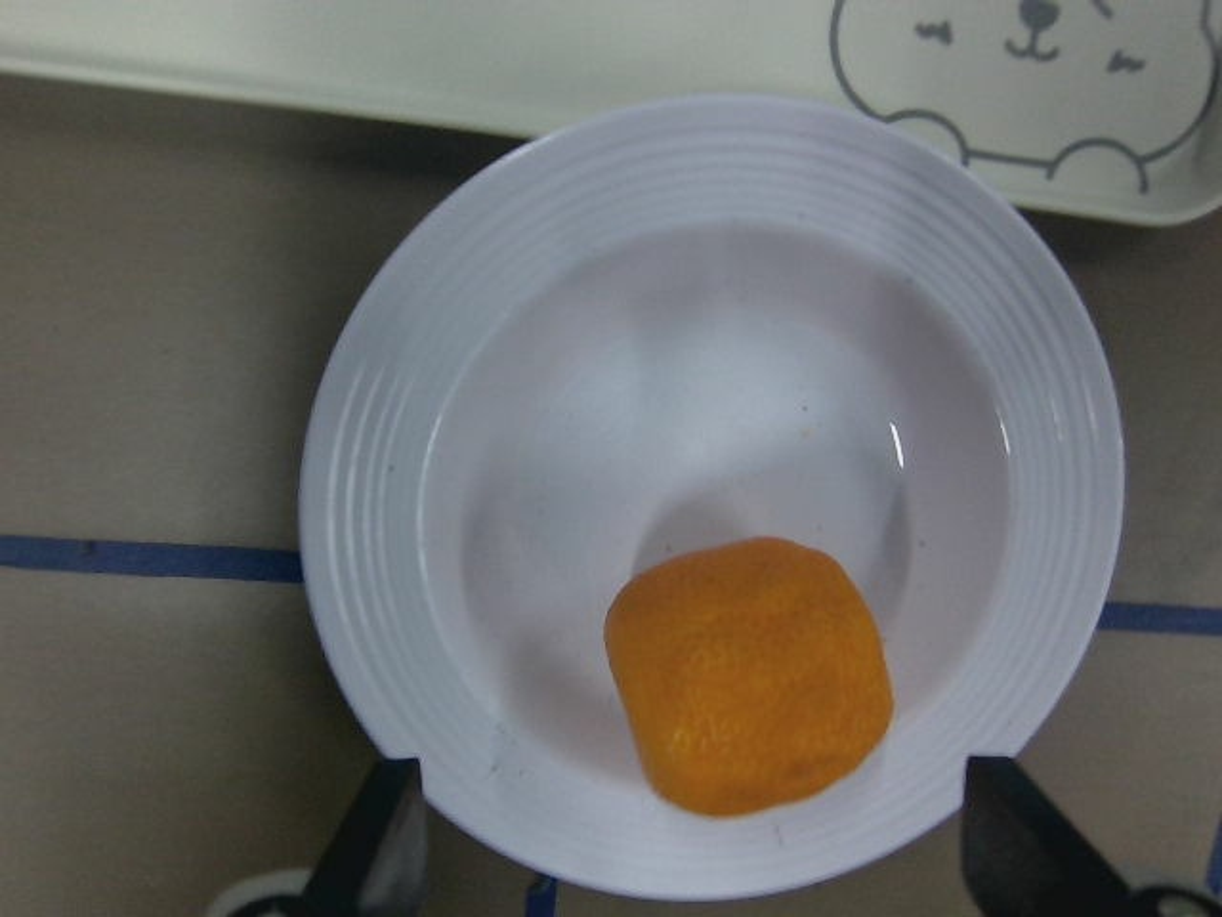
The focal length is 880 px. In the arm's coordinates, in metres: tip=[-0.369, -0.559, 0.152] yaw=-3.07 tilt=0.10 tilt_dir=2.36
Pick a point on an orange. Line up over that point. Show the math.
Orange: at (745, 648)
Spot straight below the gripper: (638, 608)
Error right in the picture ~ 0.026 m
Error up in the picture ~ -0.005 m
Picture right, in the arm's axes = (cos(yaw), sin(yaw)) = (cos(-3.07), sin(-3.07)) = (-0.997, -0.072)
Picture up, in the arm's axes = (-sin(yaw), cos(yaw)) = (0.072, -0.997)
Move = error right * picture right + error up * picture up = 0.026 * (-0.997, -0.072) + (-0.005) * (0.072, -0.997) = (-0.026, 0.003) m
New position = tip + move = (-0.369, -0.559) + (-0.026, 0.003) = (-0.395, -0.556) m
Distance to move = sqrt((-0.026)**2 + 0.003**2) = 0.026 m
Lined up before the move (within 0.02 m)? 0.026 >= 0.02, so no
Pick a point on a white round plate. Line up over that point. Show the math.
White round plate: at (707, 319)
Spot straight below the gripper: (638, 608)
Error right in the picture ~ 0.026 m
Error up in the picture ~ 0.079 m
Picture right, in the arm's axes = (cos(yaw), sin(yaw)) = (cos(-3.07), sin(-3.07)) = (-0.997, -0.072)
Picture up, in the arm's axes = (-sin(yaw), cos(yaw)) = (0.072, -0.997)
Move = error right * picture right + error up * picture up = 0.026 * (-0.997, -0.072) + 0.079 * (0.072, -0.997) = (-0.020, -0.081) m
New position = tip + move = (-0.369, -0.559) + (-0.020, -0.081) = (-0.389, -0.640) m
Distance to move = sqrt((-0.020)**2 + (-0.081)**2) = 0.083 m
Lined up before the move (within 0.02 m)? 0.083 >= 0.02, so no
